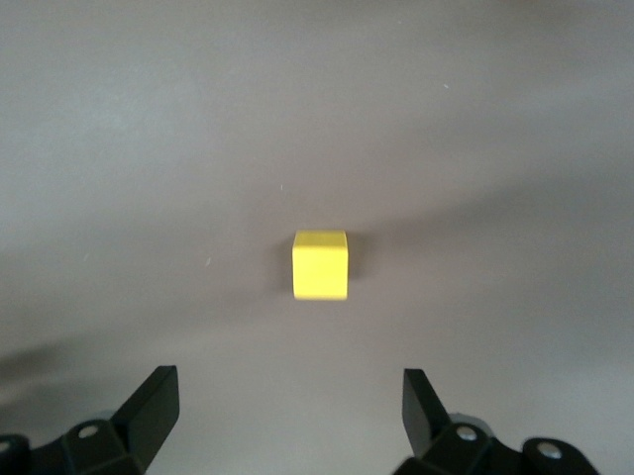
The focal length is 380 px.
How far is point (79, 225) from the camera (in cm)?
39.0
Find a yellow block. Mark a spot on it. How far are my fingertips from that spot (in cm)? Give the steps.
Where the fingertips would meet: at (294, 378), depth ≈ 16.4 cm
Yellow block: at (320, 251), depth ≈ 34.8 cm
Forward = object depth - fingertip depth = 34.8 - 16.4 = 18.4 cm
Right of the fingertips ≈ 1.2 cm
Down from the fingertips ≈ -4.8 cm
Distance = √(forward² + right² + down²) = √(18.4² + 1.2² + (-4.8)²) = 19.1 cm
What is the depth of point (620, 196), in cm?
37.0
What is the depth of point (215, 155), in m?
0.364
